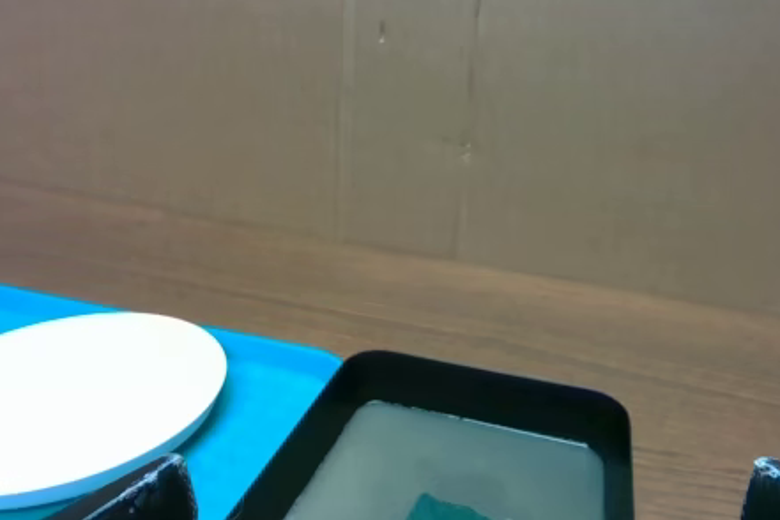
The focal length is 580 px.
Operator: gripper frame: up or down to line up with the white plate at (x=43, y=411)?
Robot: Shift down.
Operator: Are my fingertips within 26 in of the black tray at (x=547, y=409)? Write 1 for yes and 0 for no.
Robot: 1
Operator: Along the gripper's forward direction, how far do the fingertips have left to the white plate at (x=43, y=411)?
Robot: 8.7 in from the fingertips.
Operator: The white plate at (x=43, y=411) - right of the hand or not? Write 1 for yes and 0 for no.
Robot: 0
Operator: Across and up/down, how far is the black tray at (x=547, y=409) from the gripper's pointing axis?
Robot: It's 2.1 in right and 6.6 in down.
